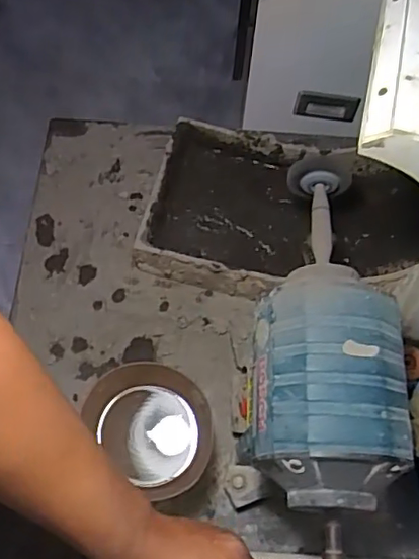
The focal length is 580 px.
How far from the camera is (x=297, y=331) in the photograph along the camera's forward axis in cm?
48.5

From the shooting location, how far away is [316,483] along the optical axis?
45.7 cm

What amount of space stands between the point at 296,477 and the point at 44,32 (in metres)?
1.661

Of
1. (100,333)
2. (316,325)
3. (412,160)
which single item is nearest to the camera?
(412,160)

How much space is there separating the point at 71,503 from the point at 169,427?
0.721m

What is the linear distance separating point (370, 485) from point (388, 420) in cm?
5.3

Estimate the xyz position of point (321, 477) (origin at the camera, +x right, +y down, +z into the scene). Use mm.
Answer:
(87, 152, 453)

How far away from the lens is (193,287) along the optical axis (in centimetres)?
68.6

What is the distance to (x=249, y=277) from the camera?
63.8cm

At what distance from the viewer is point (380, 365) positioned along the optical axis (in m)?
0.468

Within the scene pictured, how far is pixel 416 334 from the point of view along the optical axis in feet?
2.133

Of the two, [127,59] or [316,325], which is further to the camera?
[127,59]

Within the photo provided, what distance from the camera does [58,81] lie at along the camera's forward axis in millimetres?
1693

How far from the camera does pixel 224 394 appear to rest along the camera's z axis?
25.20 inches

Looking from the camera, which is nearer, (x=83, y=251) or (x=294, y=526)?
(x=294, y=526)

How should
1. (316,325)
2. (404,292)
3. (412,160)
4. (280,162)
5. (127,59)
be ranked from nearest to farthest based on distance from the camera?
(412,160) → (316,325) → (404,292) → (280,162) → (127,59)

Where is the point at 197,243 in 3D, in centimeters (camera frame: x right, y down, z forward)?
(-1.4, -4.4, 70.2)

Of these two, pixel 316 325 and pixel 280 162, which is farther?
pixel 280 162

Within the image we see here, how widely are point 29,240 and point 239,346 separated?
0.281 m

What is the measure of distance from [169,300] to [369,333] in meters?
0.272

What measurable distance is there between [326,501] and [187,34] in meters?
1.573

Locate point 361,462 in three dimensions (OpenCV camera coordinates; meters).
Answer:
(0.116, 0.138, 0.444)

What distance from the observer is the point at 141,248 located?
639mm
